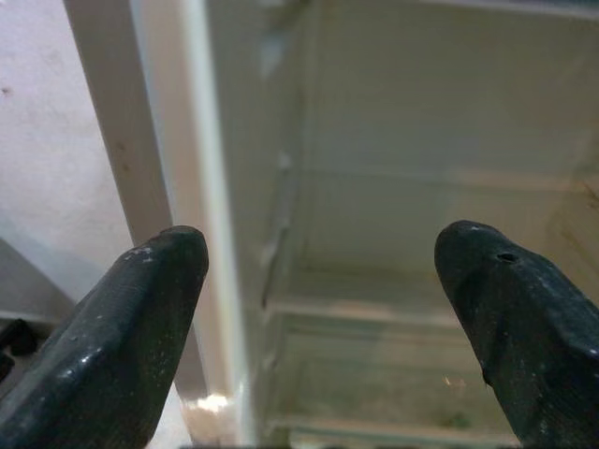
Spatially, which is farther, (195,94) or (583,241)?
(583,241)

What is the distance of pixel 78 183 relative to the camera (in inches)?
27.20

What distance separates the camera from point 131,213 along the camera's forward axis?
0.16 metres

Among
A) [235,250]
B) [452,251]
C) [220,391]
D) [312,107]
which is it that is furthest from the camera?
[312,107]

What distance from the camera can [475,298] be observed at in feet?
0.27

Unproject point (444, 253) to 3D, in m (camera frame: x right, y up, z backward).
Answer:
(0.037, -0.008, -0.100)

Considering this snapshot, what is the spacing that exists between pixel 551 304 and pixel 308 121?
0.42 metres

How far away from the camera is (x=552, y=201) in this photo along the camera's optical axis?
495 millimetres

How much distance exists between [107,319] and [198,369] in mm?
173

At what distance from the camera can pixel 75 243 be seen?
785 mm

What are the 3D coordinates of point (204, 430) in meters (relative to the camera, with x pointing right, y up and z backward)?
(-0.065, -0.138, -0.254)

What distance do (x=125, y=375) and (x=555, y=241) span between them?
59.7 centimetres

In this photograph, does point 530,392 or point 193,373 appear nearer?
point 530,392

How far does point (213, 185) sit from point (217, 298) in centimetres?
6.3

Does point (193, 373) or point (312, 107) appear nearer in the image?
point (193, 373)

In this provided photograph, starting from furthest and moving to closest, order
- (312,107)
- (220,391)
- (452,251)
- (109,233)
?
(109,233), (312,107), (220,391), (452,251)

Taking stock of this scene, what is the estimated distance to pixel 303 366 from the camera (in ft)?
1.69

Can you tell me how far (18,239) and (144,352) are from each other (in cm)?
91.9

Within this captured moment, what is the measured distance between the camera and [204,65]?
0.13 m

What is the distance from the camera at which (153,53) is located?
0.401ft

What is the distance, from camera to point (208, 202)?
159 mm

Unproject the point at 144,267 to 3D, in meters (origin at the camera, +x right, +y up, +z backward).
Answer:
(-0.030, -0.008, -0.073)
